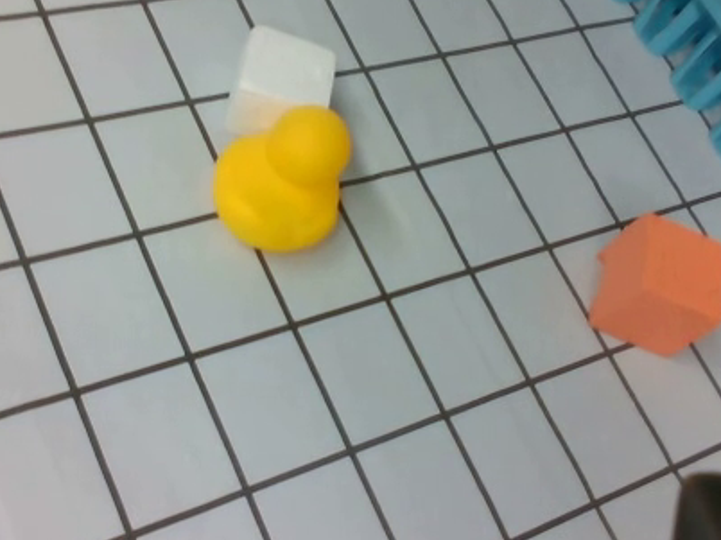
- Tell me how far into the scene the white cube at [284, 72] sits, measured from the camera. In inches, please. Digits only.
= 15.8
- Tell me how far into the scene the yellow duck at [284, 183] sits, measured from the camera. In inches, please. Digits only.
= 15.0
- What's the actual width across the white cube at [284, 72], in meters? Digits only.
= 0.035
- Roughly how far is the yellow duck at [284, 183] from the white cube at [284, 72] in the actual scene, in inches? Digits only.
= 1.9
